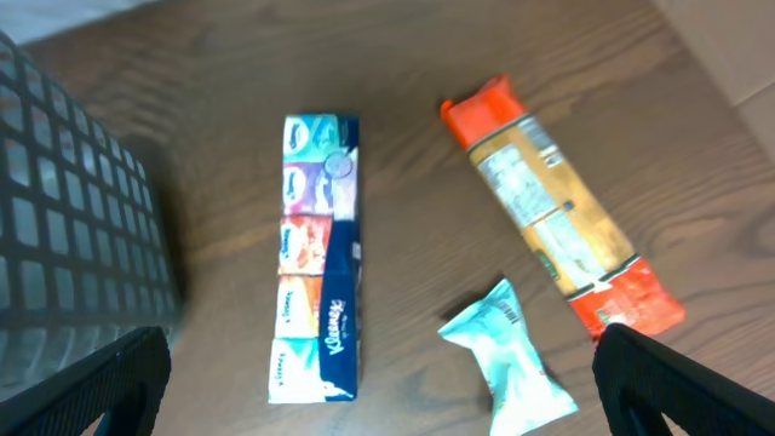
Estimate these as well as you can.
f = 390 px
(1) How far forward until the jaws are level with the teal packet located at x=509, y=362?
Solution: About 18.5 centimeters, forward only.
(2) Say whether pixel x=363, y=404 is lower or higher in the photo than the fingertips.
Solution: Pixel x=363, y=404 is lower in the photo.
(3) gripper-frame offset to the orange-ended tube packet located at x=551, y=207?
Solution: The hand-frame displacement from the fingertips to the orange-ended tube packet located at x=551, y=207 is 16.5 centimeters right, 8.4 centimeters down and 28.9 centimeters forward.
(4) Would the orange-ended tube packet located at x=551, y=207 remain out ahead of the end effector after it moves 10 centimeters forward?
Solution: yes
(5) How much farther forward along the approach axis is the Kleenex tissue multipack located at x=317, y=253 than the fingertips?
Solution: 23.3 centimeters along the approach axis.
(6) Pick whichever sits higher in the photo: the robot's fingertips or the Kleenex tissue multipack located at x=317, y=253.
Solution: The Kleenex tissue multipack located at x=317, y=253 is higher in the photo.
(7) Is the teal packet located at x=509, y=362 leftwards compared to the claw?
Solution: no
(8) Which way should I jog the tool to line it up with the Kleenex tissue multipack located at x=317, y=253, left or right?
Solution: That's left.
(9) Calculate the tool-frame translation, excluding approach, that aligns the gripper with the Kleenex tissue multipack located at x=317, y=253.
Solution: The sideways and vertical offset from the gripper's axis to the Kleenex tissue multipack located at x=317, y=253 is 6.0 centimeters left and 10.5 centimeters down.
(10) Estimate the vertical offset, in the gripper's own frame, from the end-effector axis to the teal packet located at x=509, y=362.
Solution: For the arm to point straight at the teal packet located at x=509, y=362, its up/down shift in the tool frame is 18.5 centimeters down.
